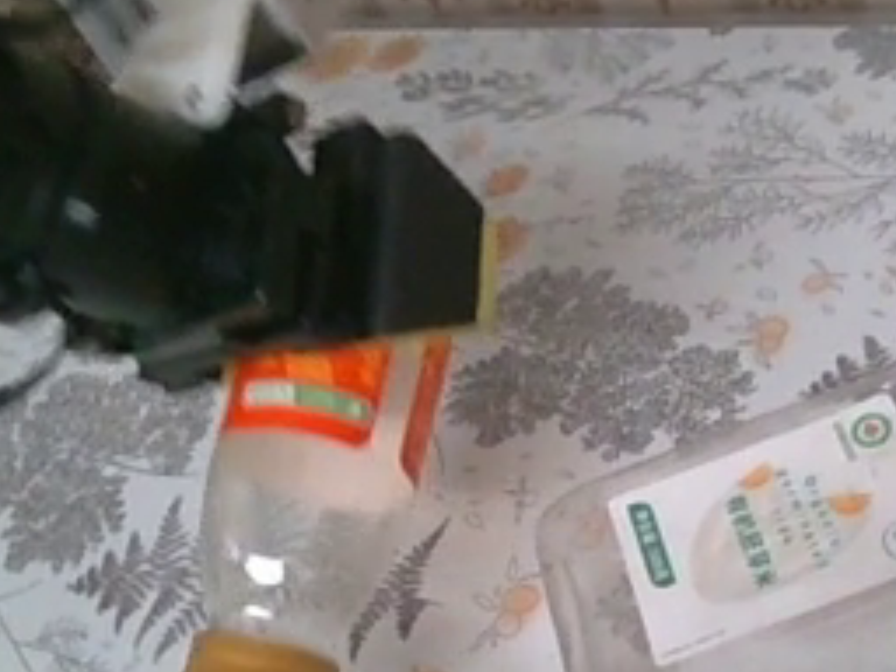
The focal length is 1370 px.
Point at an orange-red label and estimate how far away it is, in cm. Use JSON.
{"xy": [330, 393], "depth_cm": 36.8}
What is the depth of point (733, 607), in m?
0.360
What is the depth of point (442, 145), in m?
0.629
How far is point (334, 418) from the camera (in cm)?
36.9
